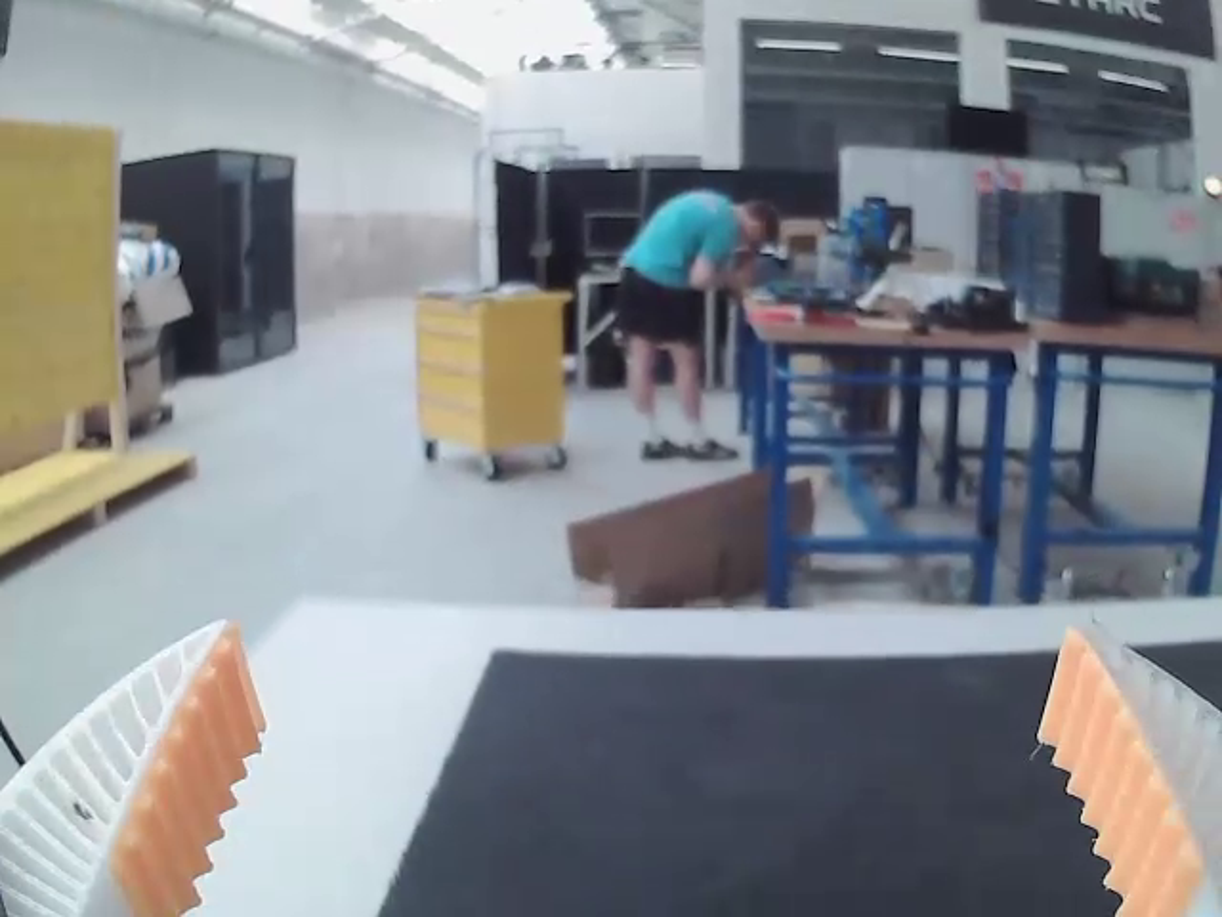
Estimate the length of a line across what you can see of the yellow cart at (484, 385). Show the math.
Physical size ≈ 73.0 cm
Edge pixels: (417, 385), (564, 385)
Apparent size = 564 − 417 = 147 px
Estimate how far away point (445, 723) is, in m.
0.881
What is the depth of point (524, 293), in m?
4.741
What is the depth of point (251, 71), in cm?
791.9
